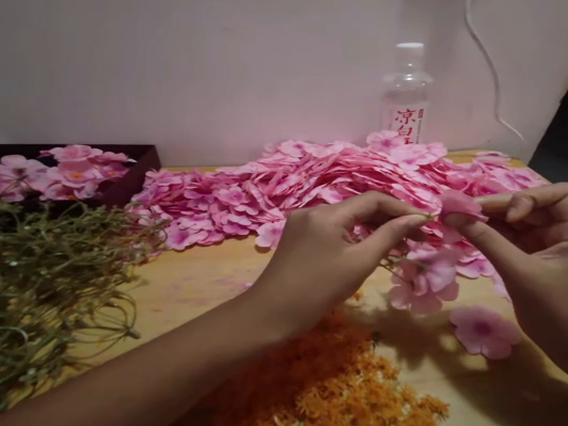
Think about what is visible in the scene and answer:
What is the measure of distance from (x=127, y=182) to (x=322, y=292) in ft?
1.15

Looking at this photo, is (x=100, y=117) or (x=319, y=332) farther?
(x=100, y=117)

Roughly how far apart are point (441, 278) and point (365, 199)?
8.3 cm

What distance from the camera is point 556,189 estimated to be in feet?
0.53

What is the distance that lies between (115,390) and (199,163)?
41.3 cm

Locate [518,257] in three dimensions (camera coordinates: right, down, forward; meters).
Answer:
(0.123, 0.031, 0.167)

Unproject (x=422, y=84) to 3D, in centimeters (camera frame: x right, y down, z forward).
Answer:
(16.7, -20.5, 36.4)

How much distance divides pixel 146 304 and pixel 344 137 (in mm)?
364

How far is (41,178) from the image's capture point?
465 millimetres

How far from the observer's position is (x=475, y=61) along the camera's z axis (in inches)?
15.36

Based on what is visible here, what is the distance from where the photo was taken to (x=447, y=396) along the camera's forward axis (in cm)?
23.6

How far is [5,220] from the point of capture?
0.37 meters

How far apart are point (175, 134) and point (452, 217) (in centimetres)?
43.7

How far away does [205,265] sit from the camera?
1.204 ft

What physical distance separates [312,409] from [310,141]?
404 mm

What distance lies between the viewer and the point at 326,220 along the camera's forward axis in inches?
7.52

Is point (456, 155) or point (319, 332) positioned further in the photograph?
point (456, 155)

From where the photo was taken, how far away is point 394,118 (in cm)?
39.6

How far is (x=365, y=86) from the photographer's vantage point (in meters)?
0.43

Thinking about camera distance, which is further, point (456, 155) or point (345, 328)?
point (456, 155)

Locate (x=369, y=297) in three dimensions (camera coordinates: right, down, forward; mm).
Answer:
(79, 99, 312)
